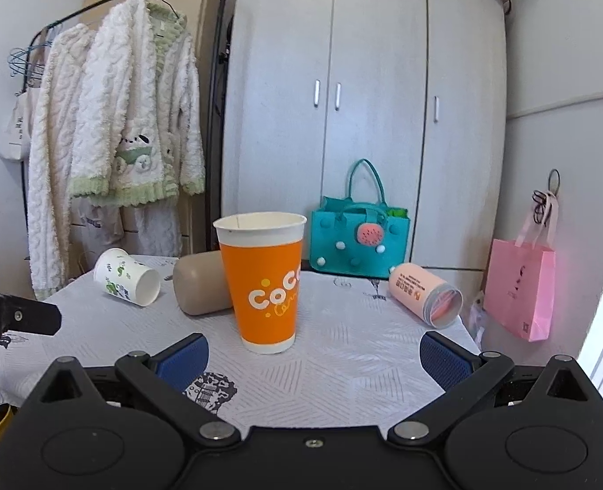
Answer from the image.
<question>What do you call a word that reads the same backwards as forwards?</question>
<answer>A palindrome</answer>
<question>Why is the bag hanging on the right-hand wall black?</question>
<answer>It isn't black; it's pink</answer>
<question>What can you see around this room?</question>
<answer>Cups, bags, hanging clothes, a covered table and a wardrobe</answer>
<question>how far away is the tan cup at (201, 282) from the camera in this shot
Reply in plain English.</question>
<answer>The estimated depth of the tan cup at (201, 282) from the camera is 14.5 inches.</answer>
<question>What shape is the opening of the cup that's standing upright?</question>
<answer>Round</answer>
